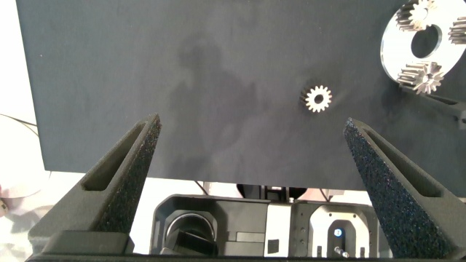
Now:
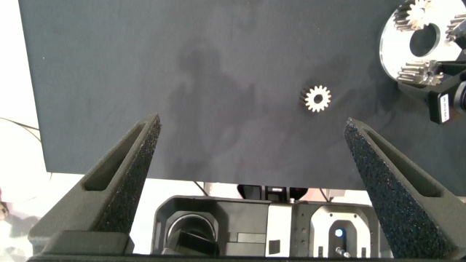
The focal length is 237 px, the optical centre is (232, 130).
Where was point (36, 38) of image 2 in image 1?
[33, 35]
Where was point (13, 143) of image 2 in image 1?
[12, 139]
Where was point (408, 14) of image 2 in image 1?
[411, 14]
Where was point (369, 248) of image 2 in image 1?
[368, 248]
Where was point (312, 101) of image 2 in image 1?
[313, 101]
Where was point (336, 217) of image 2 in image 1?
[335, 216]
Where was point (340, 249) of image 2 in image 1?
[339, 248]
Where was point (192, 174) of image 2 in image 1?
[192, 173]
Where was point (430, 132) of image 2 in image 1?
[431, 134]
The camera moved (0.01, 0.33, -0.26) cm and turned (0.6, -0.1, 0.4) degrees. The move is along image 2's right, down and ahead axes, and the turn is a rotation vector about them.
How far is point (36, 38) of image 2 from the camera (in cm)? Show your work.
In image 1: (33, 35)
Lens distortion: small
Corrected for the turn = (33, 35) rotated by (-0.6, 0.1, -0.4) degrees = (34, 39)
Parallax in x = 34 - 36 = -2 px, too small to triangulate
Depth by eye ≈ 32.4 cm
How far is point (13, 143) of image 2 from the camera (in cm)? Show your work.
In image 1: (12, 139)
Lens distortion: small
Corrected for the turn = (12, 139) rotated by (-0.6, 0.1, -0.4) degrees = (13, 143)
Parallax in x = 13 - 13 = 0 px, too small to triangulate
Depth by eye ≈ 113.6 cm
